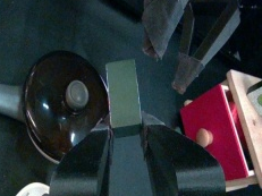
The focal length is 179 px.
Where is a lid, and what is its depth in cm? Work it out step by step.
Position in the image: (70, 98)
Opposite edges: (28, 131), (91, 68)
Apparent size = √((91 - 28)² + (131 - 68)²) = 89 px
Actual size ≈ 10.4 cm
Distance = focal length × actual size / apparent size = 179 × 10.4 / 89 = 20.9 cm
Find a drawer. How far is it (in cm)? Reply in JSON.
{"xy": [215, 132], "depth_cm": 29.4}
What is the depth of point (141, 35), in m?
0.39
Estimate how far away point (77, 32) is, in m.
0.31
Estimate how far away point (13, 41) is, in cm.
24.9
